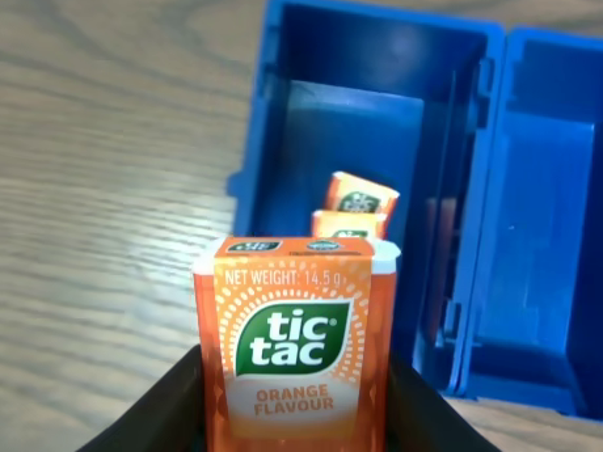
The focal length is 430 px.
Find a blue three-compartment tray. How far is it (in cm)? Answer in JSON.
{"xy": [534, 130], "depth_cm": 24.9}
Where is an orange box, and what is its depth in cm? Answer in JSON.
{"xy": [294, 294], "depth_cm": 6.9}
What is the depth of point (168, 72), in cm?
26.1
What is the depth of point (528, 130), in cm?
24.9
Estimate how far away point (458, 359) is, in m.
0.17
